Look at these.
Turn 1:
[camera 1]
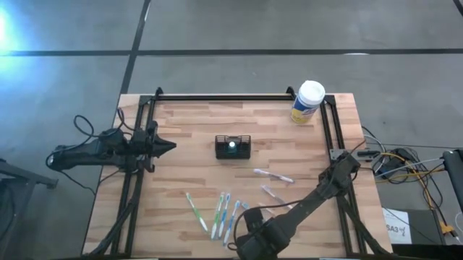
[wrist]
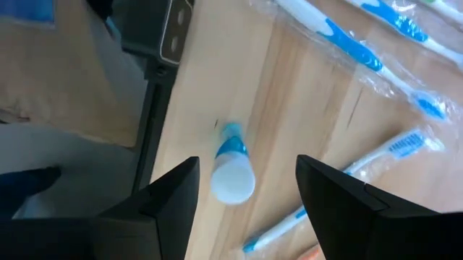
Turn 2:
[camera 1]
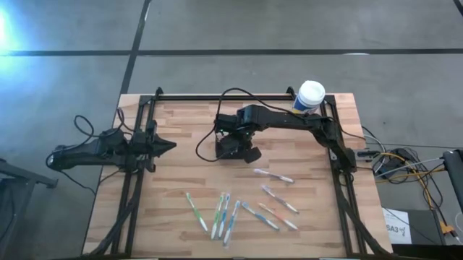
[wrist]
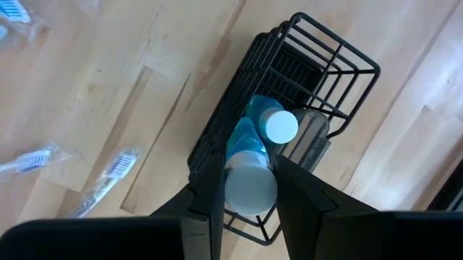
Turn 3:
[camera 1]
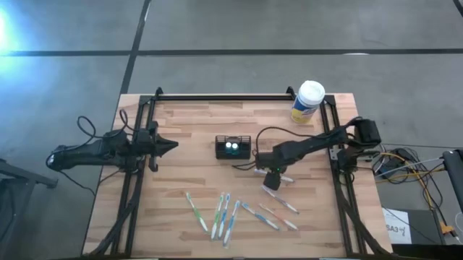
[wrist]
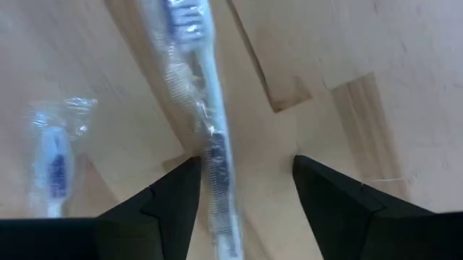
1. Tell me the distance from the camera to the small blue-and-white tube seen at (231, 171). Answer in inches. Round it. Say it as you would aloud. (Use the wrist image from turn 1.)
Four inches
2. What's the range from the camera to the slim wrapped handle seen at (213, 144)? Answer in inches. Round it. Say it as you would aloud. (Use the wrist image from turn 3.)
Four inches
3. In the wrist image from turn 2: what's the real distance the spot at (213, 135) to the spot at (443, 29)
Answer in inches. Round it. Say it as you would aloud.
Eleven inches
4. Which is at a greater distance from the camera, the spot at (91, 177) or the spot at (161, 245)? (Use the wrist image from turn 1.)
The spot at (91, 177)
